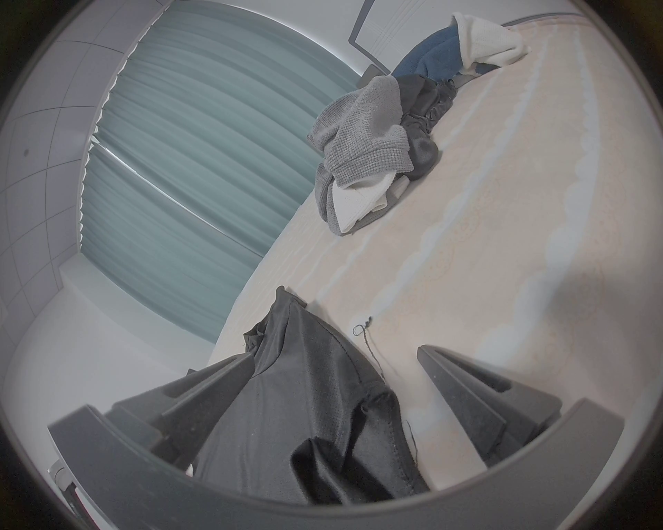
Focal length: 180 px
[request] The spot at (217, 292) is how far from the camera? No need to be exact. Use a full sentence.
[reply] The spot at (217, 292) lies at roughly 172 centimeters from the camera.
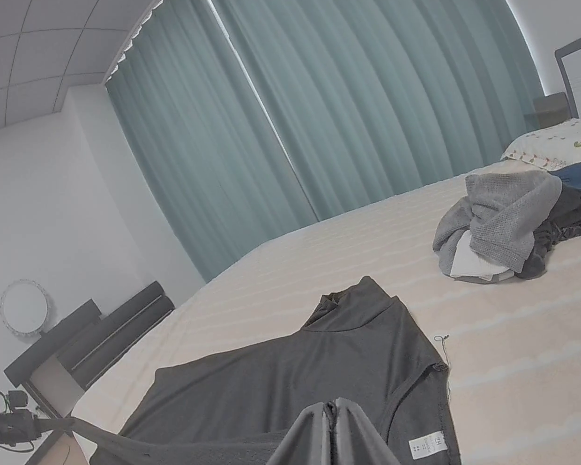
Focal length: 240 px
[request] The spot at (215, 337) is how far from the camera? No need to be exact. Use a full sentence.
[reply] The spot at (215, 337) lies at roughly 58 centimeters from the camera.
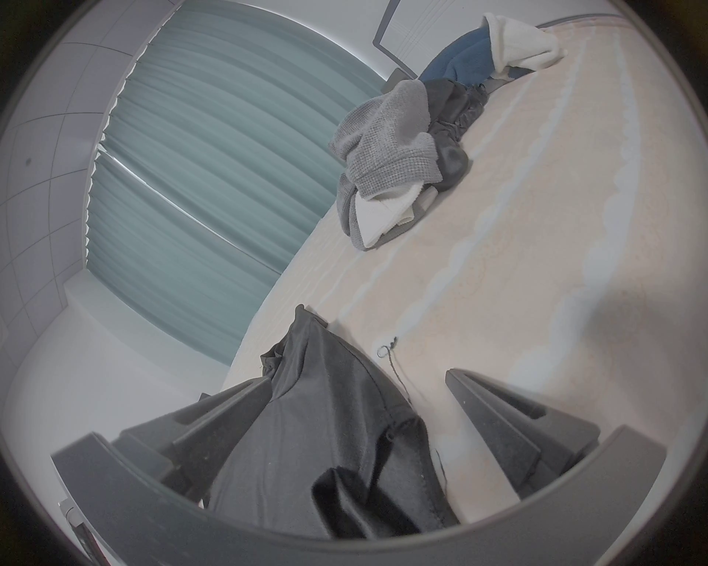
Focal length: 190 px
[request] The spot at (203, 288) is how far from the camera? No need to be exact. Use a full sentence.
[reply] The spot at (203, 288) lies at roughly 154 centimeters from the camera.
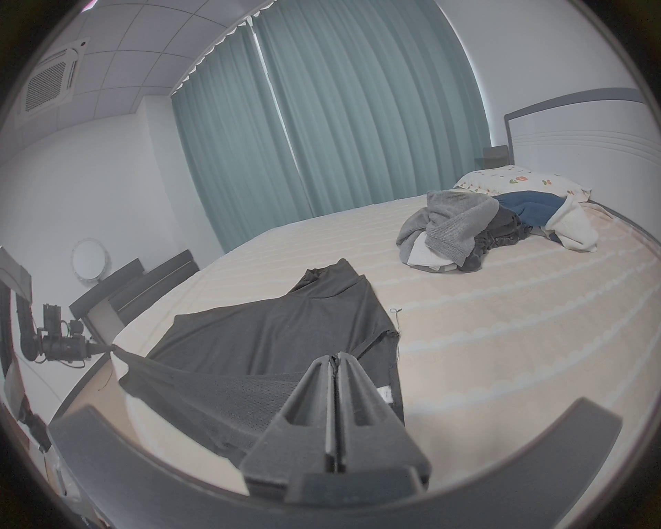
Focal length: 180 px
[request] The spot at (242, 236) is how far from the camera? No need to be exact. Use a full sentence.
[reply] The spot at (242, 236) lies at roughly 221 centimeters from the camera.
